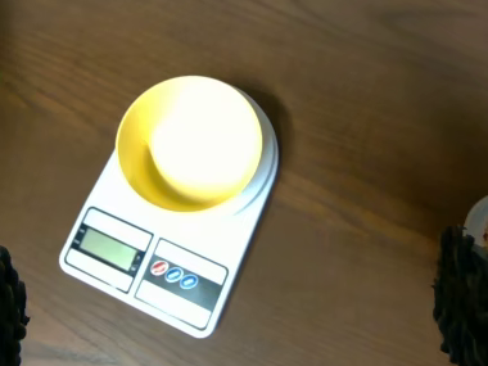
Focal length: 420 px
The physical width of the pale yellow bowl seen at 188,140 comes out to 12cm.
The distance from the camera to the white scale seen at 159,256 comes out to 36cm.
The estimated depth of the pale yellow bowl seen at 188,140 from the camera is 38cm.
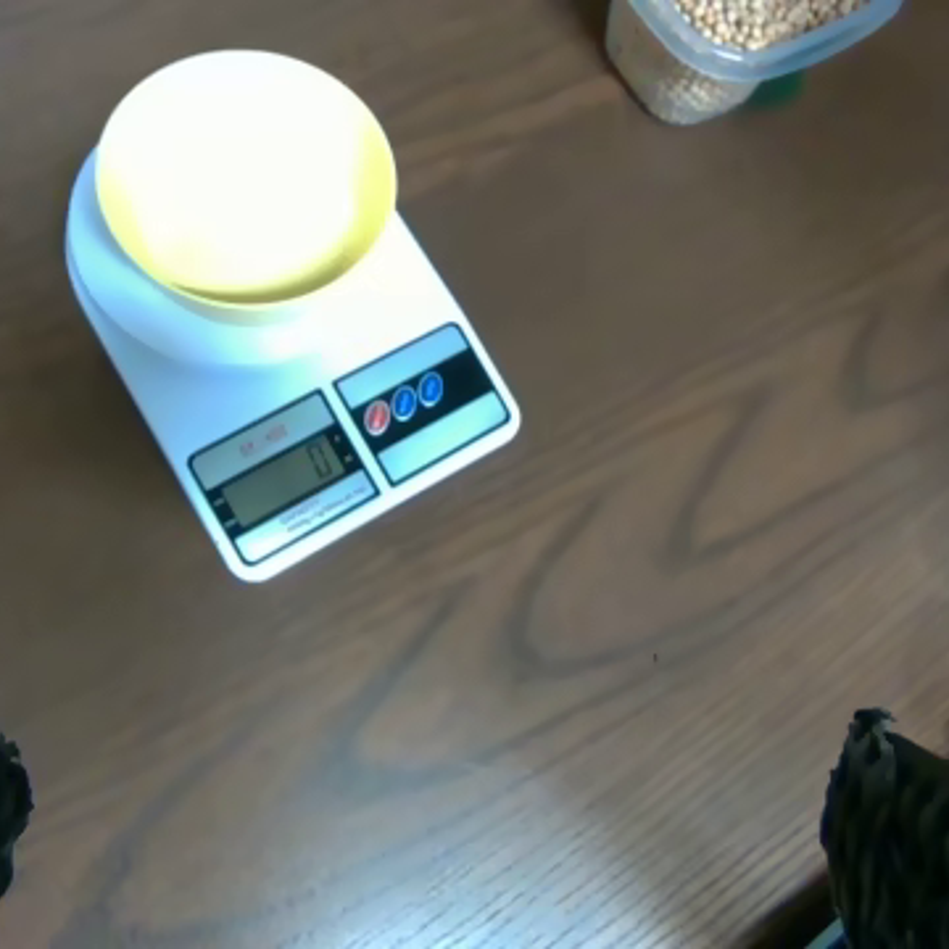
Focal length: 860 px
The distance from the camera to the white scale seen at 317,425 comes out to 38cm.
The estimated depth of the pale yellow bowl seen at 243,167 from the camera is 38cm.
